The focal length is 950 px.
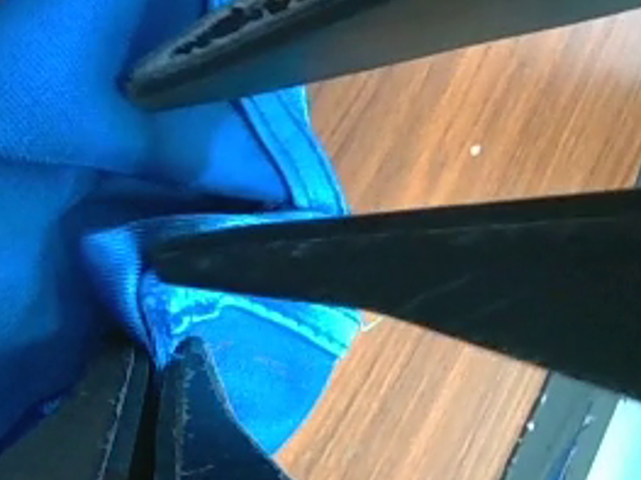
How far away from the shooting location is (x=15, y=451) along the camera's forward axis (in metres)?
0.092

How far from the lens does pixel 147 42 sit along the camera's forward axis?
0.130 m

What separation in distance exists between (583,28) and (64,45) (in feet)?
0.840

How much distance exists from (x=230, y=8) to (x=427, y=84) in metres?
0.133

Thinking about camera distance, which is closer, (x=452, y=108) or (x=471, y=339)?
(x=471, y=339)

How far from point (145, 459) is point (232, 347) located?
0.056 m

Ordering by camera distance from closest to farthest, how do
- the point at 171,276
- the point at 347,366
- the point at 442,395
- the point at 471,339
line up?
the point at 471,339, the point at 171,276, the point at 347,366, the point at 442,395

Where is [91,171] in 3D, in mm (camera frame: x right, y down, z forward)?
(-32, -9, 128)

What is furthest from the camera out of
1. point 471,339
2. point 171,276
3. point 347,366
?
point 347,366

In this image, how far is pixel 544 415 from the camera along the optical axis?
413 millimetres

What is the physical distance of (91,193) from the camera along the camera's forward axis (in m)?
0.130

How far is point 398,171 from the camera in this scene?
0.236 meters

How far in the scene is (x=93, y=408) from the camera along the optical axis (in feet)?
0.347

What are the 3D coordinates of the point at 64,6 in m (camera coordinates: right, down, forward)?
(-0.033, -0.030, 0.118)

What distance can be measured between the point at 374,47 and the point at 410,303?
36mm

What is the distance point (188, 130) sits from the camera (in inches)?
5.51

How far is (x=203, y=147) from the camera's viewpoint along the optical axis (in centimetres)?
14.2

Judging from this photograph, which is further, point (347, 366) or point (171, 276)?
point (347, 366)

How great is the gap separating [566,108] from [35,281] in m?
0.255

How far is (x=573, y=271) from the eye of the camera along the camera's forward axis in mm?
80

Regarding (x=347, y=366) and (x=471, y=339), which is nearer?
(x=471, y=339)

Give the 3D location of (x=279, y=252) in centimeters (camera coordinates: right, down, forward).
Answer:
(-0.5, 0.1, 10.6)
